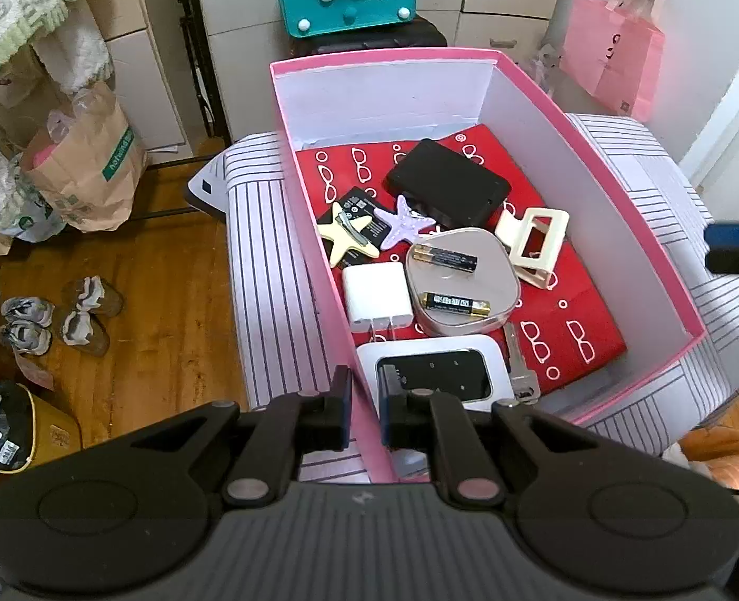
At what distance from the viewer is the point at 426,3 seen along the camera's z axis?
0.846 meters

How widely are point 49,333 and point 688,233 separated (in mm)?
1473

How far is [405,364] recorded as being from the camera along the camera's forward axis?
0.239 metres

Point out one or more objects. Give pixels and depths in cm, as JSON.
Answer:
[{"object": "black case", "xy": [446, 188], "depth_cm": 30.1}, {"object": "yellow star clip", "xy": [348, 232], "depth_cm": 28.3}, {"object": "key", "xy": [517, 364], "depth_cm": 25.1}, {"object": "grey tin", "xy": [462, 286], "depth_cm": 25.6}, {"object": "striped bed", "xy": [270, 275], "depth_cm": 29.3}, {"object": "red cloth", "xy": [581, 321], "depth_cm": 25.9}]

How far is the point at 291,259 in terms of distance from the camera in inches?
11.79

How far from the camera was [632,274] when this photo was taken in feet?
0.740

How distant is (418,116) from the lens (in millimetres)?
332

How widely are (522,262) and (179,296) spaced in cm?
97.5

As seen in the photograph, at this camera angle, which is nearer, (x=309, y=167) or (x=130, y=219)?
(x=309, y=167)

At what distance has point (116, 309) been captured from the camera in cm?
95.8

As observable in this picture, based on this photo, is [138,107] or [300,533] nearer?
[300,533]

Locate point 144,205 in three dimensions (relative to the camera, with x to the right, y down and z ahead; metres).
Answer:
(-0.744, -0.308, 1.122)

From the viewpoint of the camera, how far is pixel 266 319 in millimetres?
277

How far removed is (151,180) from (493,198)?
126.9 centimetres

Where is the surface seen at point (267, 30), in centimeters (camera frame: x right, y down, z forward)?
(-25.3, -67.7, 79.4)

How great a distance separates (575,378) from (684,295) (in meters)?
0.098

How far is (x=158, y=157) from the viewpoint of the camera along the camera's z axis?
1.156 meters

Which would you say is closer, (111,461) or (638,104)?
(111,461)
